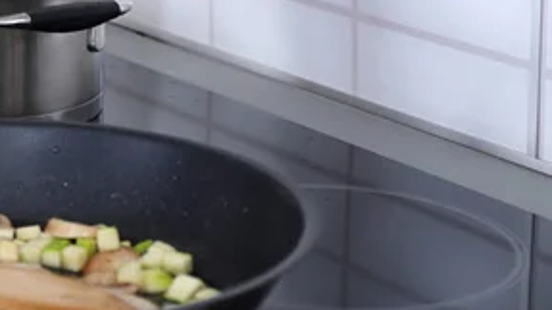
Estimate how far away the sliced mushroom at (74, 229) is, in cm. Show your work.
Edge pixels: (45, 225), (95, 235)
True size: about 2.8 cm
Size in pixels = sqrt((95 - 45)^2 + (235 - 225)^2) = 51 px
Focal length: about 2480 px
Distance = focal length * true size / size in pixels = 2480 * 2.8 / 51 = 136.2 cm
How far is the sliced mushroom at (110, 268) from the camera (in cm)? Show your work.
Edge pixels: (84, 269), (136, 260)
True size: about 2.9 cm
Size in pixels = sqrt((136 - 84)^2 + (269 - 260)^2) = 53 px
Distance = focal length * true size / size in pixels = 2480 * 2.9 / 53 = 135.7 cm
